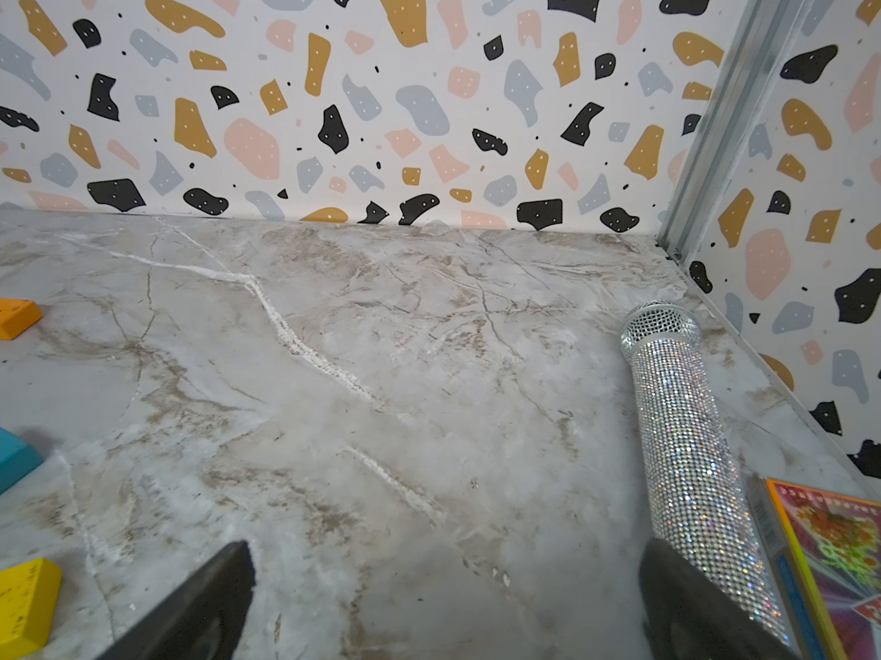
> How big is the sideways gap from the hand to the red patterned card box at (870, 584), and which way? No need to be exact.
Just about 18 cm to the right.
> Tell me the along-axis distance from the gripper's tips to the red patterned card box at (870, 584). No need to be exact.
Still 4 cm.
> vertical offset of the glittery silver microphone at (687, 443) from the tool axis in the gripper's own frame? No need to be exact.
The gripper's vertical error to the glittery silver microphone at (687, 443), expressed in its own frame, is 5 cm down.
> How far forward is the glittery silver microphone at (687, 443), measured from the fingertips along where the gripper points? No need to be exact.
The glittery silver microphone at (687, 443) is 9 cm ahead.
